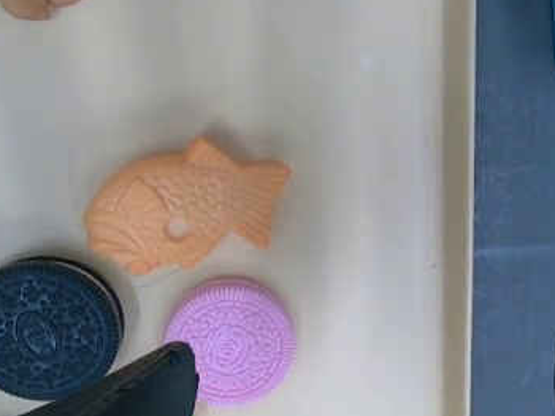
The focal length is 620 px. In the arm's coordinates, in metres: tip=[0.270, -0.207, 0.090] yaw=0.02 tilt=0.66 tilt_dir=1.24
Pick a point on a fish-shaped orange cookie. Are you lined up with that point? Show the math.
Fish-shaped orange cookie: pixel (164, 210)
Spot straight below the gripper: (320, 278)
Gap right in the image ≈ -0.049 m
Gap up in the image ≈ 0.029 m
Image right, in the arm's axes = (cos(yaw), sin(yaw)) = (cos(0.02), sin(0.02)) = (1.000, 0.020)
Image up, in the arm's axes = (-sin(yaw), cos(yaw)) = (-0.020, 1.000)
Move = gap right × image right + gap up × image up = -0.049 × (1.000, 0.020) + 0.029 × (-0.020, 1.000) = (-0.050, 0.028) m
Target = tip + move = (0.270, -0.207) + (-0.050, 0.028) = (0.220, -0.179) m
Distance to move = √((-0.050)² + 0.028²) = 0.057 m
Lined up (within 0.02 m)? 0.057 ≥ 0.02, so no
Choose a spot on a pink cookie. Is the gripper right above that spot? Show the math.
Pink cookie: pixel (238, 331)
Spot straight below the gripper: (320, 278)
Gap right in the image ≈ -0.029 m
Gap up in the image ≈ -0.014 m
Image right, in the arm's axes = (cos(yaw), sin(yaw)) = (cos(0.02), sin(0.02)) = (1.000, 0.020)
Image up, in the arm's axes = (-sin(yaw), cos(yaw)) = (-0.020, 1.000)
Move = gap right × image right + gap up × image up = -0.029 × (1.000, 0.020) + (-0.014) × (-0.020, 1.000) = (-0.029, -0.015) m
Target = tip + move = (0.270, -0.207) + (-0.029, -0.015) = (0.241, -0.222) m
Distance to move = √((-0.029)² + (-0.015)²) = 0.033 m
Lined up (within 0.02 m)? 0.033 ≥ 0.02, so no
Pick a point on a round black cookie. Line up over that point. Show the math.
Round black cookie: pixel (40, 323)
Spot straight below the gripper: (320, 278)
Gap right in the image ≈ -0.089 m
Gap up in the image ≈ -0.004 m
Image right, in the arm's axes = (cos(yaw), sin(yaw)) = (cos(0.02), sin(0.02)) = (1.000, 0.020)
Image up, in the arm's axes = (-sin(yaw), cos(yaw)) = (-0.020, 1.000)
Move = gap right × image right + gap up × image up = -0.089 × (1.000, 0.020) + (-0.004) × (-0.020, 1.000) = (-0.089, -0.006) m
Target = tip + move = (0.270, -0.207) + (-0.089, -0.006) = (0.181, -0.213) m
Distance to move = √((-0.089)² + (-0.006)²) = 0.089 m
Lined up before the move (within 0.02 m)? 0.089 ≥ 0.02, so no
